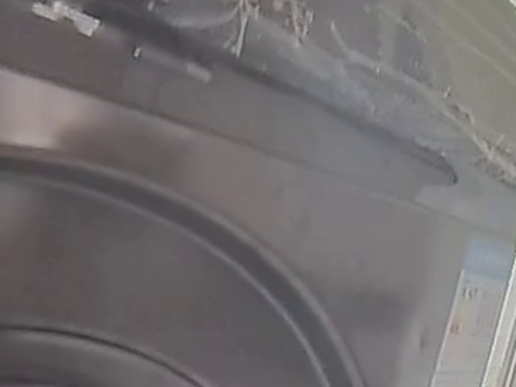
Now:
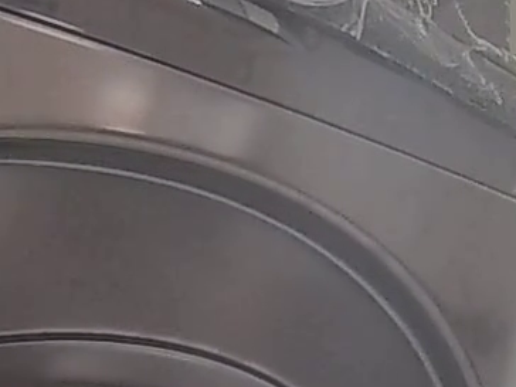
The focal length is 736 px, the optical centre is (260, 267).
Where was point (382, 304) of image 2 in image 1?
[263, 293]
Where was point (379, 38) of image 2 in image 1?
[257, 55]
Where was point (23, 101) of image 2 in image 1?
out of view
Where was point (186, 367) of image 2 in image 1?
[83, 354]
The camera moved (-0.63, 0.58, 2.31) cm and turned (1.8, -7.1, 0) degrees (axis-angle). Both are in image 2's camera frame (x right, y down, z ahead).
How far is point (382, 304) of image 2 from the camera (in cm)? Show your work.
Same point in image 1: (263, 293)
Lens distortion: small
Corrected for the turn = (263, 293) rotated by (-1.8, 7.1, 0) degrees = (355, 317)
Disparity in x = 355 - 382 = -27 px
Pixels from centre = 355 - 260 = 95 px
Depth = (focal length × move right - pixels from centre × move ahead) / disparity = (736 × (-0.63) - 95 × 2.31) / (-27) = (-463.68 - 219.45) / (-27) = -683.13 / (-27) = 25.3 cm
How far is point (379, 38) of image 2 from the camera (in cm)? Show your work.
Same point in image 1: (257, 55)
Lens distortion: too large to triangulate
Depth ≈ 20.6 cm
